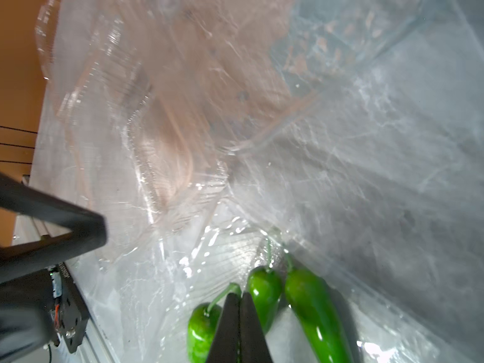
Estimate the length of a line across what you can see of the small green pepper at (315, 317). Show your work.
True span: about 2.0 cm
Edge pixels: (300, 323), (335, 310)
Apparent span = sqrt((335 - 300)^2 + (323 - 310)^2) = 37 px
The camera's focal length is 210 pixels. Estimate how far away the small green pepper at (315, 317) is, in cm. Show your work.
Distance from the camera = focal length * true span / apparent span = 210 * 2.0 / 37 = 11.4 cm
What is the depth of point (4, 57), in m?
0.404
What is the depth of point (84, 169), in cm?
31.8
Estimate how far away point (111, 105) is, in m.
0.280
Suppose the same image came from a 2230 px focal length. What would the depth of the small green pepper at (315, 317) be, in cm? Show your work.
Distance from the camera = focal length * true span / apparent span = 2230 * 2.0 / 37 = 120.5 cm
